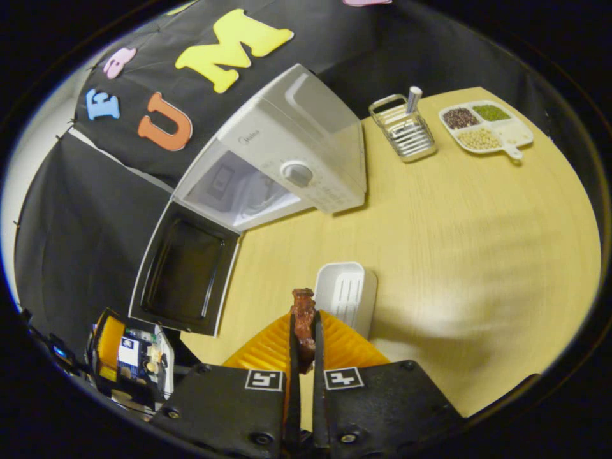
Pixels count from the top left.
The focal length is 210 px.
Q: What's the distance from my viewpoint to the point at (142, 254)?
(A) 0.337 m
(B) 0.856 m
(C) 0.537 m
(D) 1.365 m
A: B
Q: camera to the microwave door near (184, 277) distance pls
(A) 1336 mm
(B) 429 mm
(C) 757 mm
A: B
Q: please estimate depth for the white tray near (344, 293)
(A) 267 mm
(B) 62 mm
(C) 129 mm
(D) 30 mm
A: A
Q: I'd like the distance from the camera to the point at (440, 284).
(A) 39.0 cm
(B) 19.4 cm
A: B
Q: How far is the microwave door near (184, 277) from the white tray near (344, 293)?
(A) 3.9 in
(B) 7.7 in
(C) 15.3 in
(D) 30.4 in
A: C
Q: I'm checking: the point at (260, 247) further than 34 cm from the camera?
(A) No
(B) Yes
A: B
